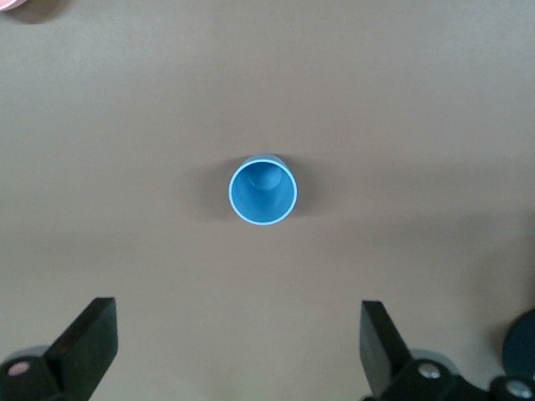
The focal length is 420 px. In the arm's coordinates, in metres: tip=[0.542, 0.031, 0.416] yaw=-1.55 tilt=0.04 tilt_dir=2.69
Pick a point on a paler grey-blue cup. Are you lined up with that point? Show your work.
Paler grey-blue cup: pixel (263, 189)
Where the gripper would land: (263, 162)
Offset right in the image: about -0.002 m
Offset up in the image: about -0.046 m
Image right, in the arm's axes = (cos(yaw), sin(yaw)) = (cos(-1.55), sin(-1.55)) = (0.021, -1.000)
Image up, in the arm's axes = (-sin(yaw), cos(yaw)) = (1.000, 0.021)
Move = offset right * image right + offset up * image up = -0.002 * (0.021, -1.000) + (-0.046) * (1.000, 0.021) = (-0.046, 0.001) m
New position = tip + move = (0.542, 0.031) + (-0.046, 0.001) = (0.496, 0.032) m
Distance to move = sqrt((-0.046)^2 + 0.001^2) = 0.046 m
Lined up (within 0.02 m)? 0.046 >= 0.02, so no
